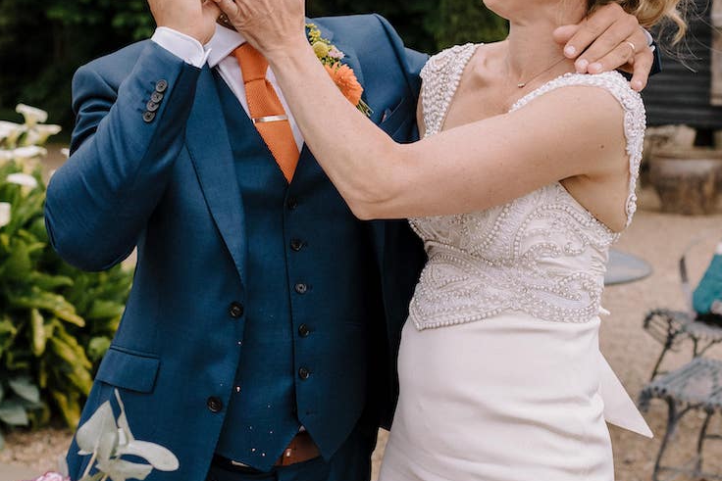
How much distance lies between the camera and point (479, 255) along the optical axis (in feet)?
6.88

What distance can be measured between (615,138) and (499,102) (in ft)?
0.85

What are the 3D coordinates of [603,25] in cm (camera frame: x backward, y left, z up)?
(-211, -44, 39)

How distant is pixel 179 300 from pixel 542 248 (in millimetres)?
634

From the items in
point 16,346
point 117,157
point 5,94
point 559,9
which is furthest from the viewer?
point 5,94

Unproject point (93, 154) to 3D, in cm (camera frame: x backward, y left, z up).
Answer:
(-182, 42, 13)

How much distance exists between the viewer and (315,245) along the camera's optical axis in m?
2.07

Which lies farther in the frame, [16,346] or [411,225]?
[16,346]

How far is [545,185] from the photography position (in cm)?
201

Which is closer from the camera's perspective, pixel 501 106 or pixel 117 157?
pixel 117 157

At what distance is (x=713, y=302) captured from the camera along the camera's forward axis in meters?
6.16

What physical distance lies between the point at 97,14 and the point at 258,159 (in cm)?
1807

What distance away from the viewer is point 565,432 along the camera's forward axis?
6.76 feet

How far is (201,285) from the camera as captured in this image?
1.99m

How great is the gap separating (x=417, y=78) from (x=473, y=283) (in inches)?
20.5

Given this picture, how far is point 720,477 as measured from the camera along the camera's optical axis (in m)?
5.43

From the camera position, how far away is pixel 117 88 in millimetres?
2028

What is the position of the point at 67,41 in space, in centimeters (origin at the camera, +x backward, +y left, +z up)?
(-2152, 543, 368)

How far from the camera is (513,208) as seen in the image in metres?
2.03

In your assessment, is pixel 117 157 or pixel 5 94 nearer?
pixel 117 157

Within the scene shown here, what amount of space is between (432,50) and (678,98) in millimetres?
3663

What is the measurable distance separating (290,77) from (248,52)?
251 mm

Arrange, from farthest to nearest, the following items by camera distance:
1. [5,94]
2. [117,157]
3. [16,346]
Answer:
1. [5,94]
2. [16,346]
3. [117,157]
